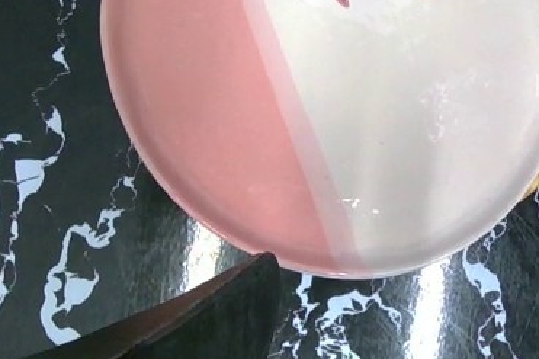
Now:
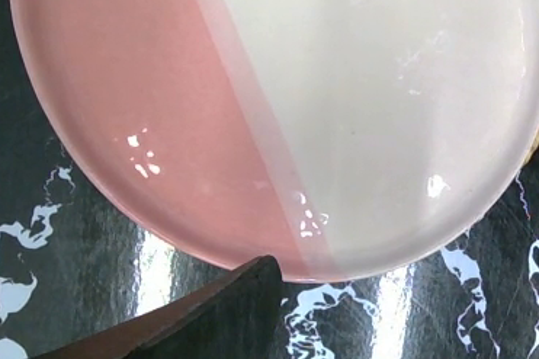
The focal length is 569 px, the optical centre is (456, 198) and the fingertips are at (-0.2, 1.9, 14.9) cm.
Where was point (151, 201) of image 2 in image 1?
[206, 198]
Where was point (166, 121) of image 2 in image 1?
[220, 129]
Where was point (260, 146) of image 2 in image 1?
[299, 153]
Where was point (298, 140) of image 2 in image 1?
[332, 149]
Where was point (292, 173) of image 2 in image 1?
[326, 178]
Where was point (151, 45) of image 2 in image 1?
[211, 65]
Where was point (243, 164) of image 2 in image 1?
[283, 169]
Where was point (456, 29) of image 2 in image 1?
[476, 55]
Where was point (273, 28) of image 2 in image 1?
[314, 51]
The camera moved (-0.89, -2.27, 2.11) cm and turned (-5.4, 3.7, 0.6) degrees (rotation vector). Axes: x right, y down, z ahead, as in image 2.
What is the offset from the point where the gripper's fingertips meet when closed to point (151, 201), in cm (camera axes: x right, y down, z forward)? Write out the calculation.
Same point in image 1: (206, 198)
Lens distortion: small
Without the rotation = (206, 198) rotated by (5.4, -3.7, -0.6) degrees = (159, 146)
Disparity in y = 146 - 201 = -55 px
Pixels from centre = 146 - 198 = -52 px
Depth = (focal length * move down - pixels from centre * move ahead) / disparity = (569 * (-2.27) - (-52) * 2.11) / (-55) = (-1291.63 - (-109.72)) / (-55) = -1181.91 / (-55) = 21.5 cm
Right of the camera: about -11.7 cm
Down from the camera: about 0.1 cm
From the fingertips = (right, down, depth) - fingertips = (-11.7, 0.1, 21.5) - (-0.2, 1.9, 14.9) = (-11.5, -1.8, 6.6) cm
Is that point where the fingertips would close? no
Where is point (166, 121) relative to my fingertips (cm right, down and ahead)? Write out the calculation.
Same point in image 1: (220, 129)
Lens distortion: small
Without the rotation = (220, 129) rotated by (5.4, -3.7, -0.6) degrees = (170, 74)
Disparity in y = 74 - 121 = -47 px
Pixels from centre = 74 - 198 = -124 px
Depth = (focal length * move down - pixels from centre * move ahead) / disparity = (569 * (-2.27) - (-124) * 2.11) / (-47) = (-1291.63 - (-261.64)) / (-47) = -1029.99 / (-47) = 21.9 cm
Right of the camera = (x - centre x) * depth / focal length = (166 - 456) * 21.9 / 569 = -11.2 cm
Down from the camera = (y - centre y) * depth / focal length = (121 - 198) * 21.9 / 569 = -3.0 cm
From the fingertips = (right, down, depth) - fingertips = (-11.2, -3.0, 21.9) - (-0.2, 1.9, 14.9) = (-11.0, -4.9, 7.0) cm
Is that point where the fingertips would close? no
